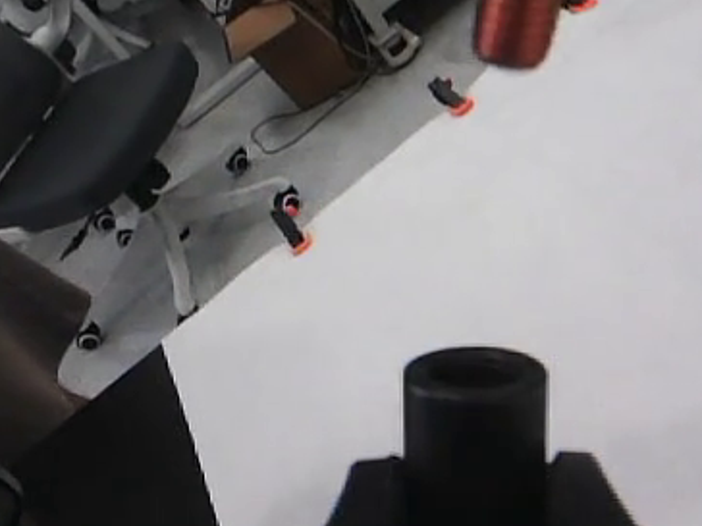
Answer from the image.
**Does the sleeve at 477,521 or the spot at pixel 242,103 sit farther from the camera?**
the spot at pixel 242,103

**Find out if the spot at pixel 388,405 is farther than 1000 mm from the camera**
no

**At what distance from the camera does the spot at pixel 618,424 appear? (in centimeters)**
46.8 cm

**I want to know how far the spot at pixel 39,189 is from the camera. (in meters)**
2.270 m

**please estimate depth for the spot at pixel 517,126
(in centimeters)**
68.9 cm

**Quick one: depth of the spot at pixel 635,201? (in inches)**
22.2 in

